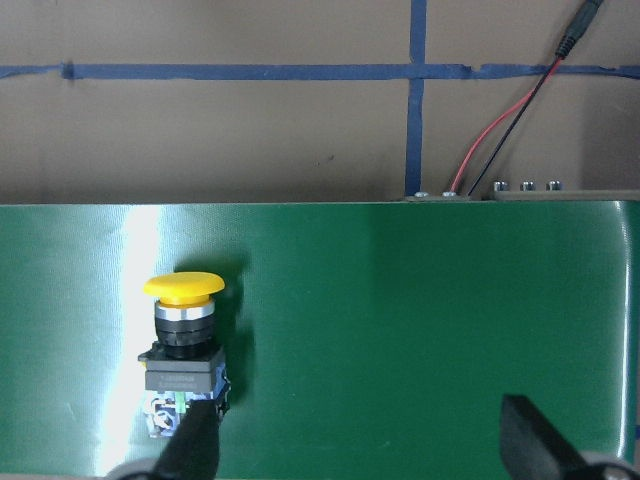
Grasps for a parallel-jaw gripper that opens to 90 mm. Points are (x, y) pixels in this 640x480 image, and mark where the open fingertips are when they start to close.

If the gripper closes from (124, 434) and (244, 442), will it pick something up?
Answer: No

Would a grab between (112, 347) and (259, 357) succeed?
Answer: Yes

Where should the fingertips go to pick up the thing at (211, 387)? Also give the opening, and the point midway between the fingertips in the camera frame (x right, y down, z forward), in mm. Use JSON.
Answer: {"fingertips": [[128, 356], [242, 353]], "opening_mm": 62, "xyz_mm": [-73, 61, 248]}

